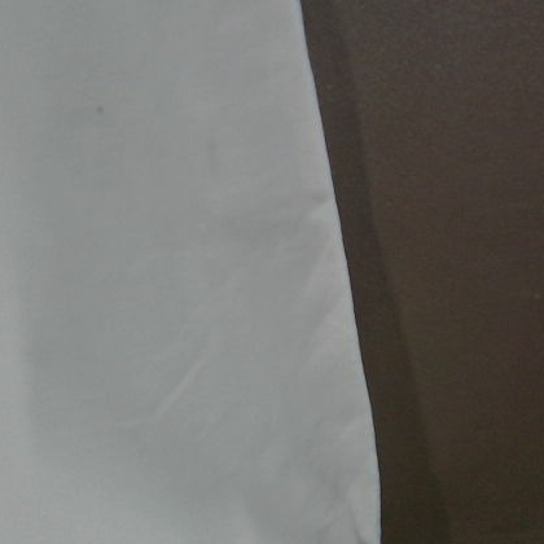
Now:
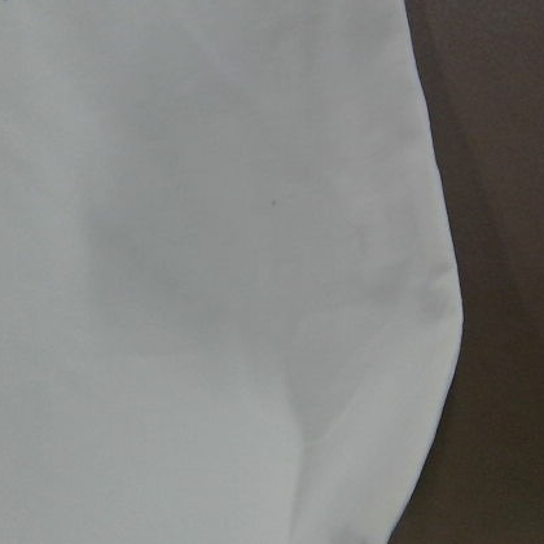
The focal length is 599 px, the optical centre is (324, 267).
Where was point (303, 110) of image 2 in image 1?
[145, 0]
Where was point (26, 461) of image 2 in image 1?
out of view
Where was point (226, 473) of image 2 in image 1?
[33, 462]
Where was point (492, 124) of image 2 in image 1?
[379, 27]
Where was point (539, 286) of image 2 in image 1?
[429, 229]
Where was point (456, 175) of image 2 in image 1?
[333, 88]
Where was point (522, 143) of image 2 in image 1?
[414, 51]
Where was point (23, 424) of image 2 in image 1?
out of view
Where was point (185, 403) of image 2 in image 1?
out of view
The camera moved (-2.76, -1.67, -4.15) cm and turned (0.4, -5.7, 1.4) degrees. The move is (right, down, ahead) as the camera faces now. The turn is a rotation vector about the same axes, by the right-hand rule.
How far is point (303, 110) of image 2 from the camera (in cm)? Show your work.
Match in image 1: (145, 0)
Lens distortion: small
Without the rotation = (145, 0) rotated by (-0.4, 5.7, -1.4) degrees = (202, 15)
Shift in x = 202 - 303 = -101 px
Pixels from centre = 202 - 324 = -122 px
Depth = (focal length · move right - pixels from centre · move ahead) / shift = (599 · (-2.76) - (-122) · (-4.15)) / (-101) = (-1653.24 - 506.3) / (-101) = -2159.54 / (-101) = 21.4 cm
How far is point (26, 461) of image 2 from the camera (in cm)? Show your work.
Match in image 1: out of view, so can't triangulate
Estimated depth ≈ 23.1 cm
